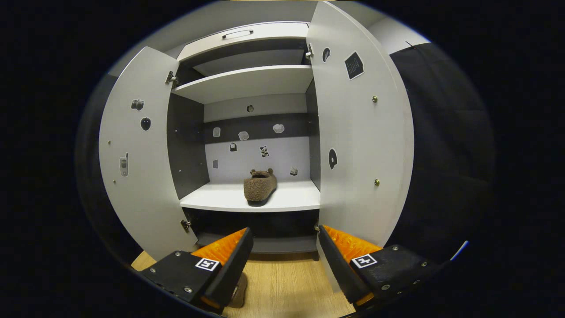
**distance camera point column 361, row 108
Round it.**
Close to 15 centimetres.

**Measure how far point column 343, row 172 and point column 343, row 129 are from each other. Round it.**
My estimate is 8 centimetres.

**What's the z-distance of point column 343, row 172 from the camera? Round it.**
It's about 22 centimetres away.

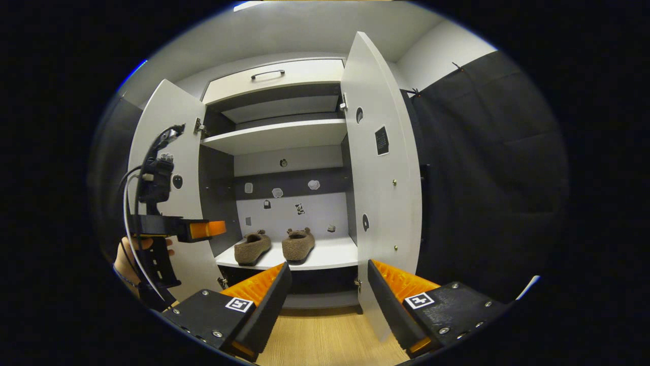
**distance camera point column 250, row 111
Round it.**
Close to 58 centimetres.

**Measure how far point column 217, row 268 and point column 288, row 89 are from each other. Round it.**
My estimate is 75 centimetres.

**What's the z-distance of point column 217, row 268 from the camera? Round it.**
It's about 40 centimetres away.

